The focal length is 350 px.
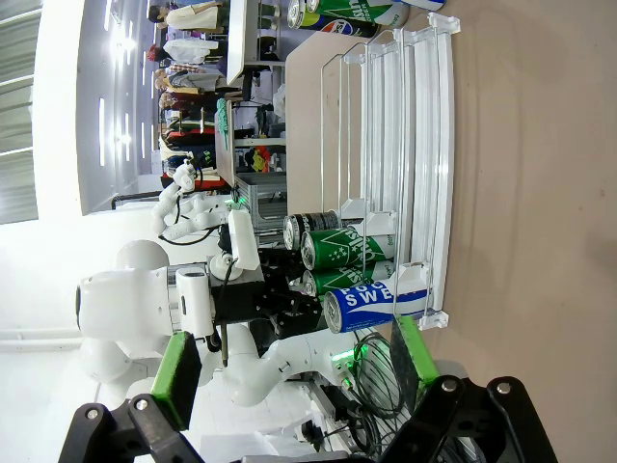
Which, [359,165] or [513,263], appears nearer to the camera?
[513,263]

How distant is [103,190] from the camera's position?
4.423m

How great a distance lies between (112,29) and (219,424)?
5.442m

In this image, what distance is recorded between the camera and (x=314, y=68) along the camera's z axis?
0.740 m

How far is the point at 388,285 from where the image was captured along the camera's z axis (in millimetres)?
420

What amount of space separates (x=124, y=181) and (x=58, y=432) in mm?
4185

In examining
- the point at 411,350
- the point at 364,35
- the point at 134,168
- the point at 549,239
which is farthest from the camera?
the point at 134,168

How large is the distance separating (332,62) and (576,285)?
601mm

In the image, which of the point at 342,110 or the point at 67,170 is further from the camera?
the point at 67,170

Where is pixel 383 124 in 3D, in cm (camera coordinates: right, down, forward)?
(11.0, -17.2, 49.7)

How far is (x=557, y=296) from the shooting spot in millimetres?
261

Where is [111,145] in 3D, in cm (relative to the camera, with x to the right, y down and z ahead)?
(-304.4, -147.0, 468.1)

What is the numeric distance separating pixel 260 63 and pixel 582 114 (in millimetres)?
1896

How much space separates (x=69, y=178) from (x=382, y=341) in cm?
404.2

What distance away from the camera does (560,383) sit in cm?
25.2

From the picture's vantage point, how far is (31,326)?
346.6 centimetres

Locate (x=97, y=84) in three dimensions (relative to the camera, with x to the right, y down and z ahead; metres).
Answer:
(-2.866, -2.119, 3.824)

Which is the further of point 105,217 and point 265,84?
point 265,84

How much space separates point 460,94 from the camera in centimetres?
34.8

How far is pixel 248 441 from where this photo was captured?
127.6 centimetres

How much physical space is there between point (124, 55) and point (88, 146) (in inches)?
84.70

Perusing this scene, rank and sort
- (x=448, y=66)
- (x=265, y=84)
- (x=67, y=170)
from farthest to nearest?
(x=265, y=84) → (x=67, y=170) → (x=448, y=66)

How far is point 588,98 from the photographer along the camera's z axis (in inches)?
8.01
